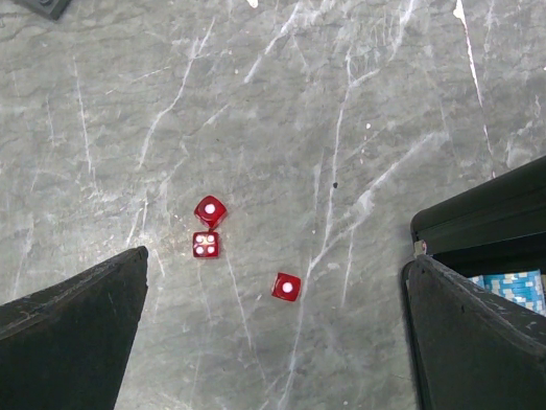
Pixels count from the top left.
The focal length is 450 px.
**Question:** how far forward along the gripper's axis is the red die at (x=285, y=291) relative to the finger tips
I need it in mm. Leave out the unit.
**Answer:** 72

